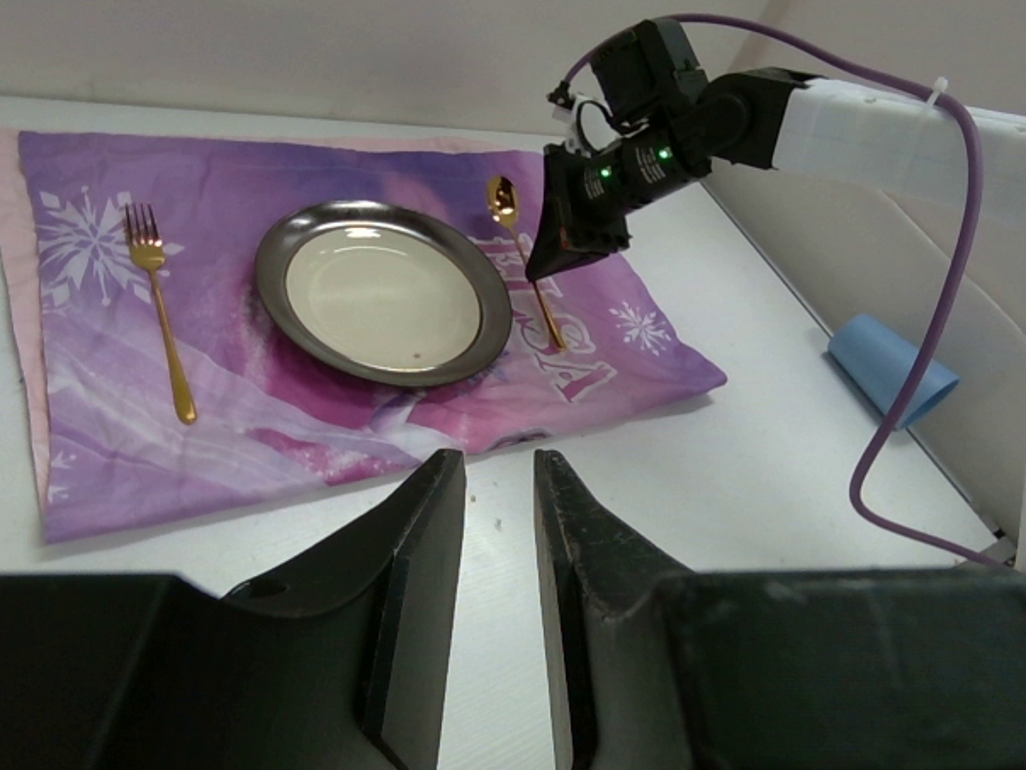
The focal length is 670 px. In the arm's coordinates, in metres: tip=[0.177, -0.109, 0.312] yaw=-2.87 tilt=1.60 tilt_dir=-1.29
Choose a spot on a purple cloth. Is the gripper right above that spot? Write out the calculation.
Purple cloth: pixel (287, 425)
Where the gripper would land: (320, 756)
Offset right in the picture ~ -0.062 m
Offset up in the picture ~ 0.205 m
Picture right, in the arm's axes = (cos(yaw), sin(yaw)) = (cos(-2.87), sin(-2.87)) = (-0.963, -0.268)
Picture up, in the arm's axes = (-sin(yaw), cos(yaw)) = (0.268, -0.963)
Move = offset right * picture right + offset up * picture up = -0.062 * (-0.963, -0.268) + 0.205 * (0.268, -0.963) = (0.115, -0.181) m
Goal = tip + move = (0.177, -0.109) + (0.115, -0.181) = (0.292, -0.290) m
Distance to move = sqrt(0.115**2 + (-0.181)**2) = 0.214 m
Lined up (within 0.02 m)? 0.214 >= 0.02, so no
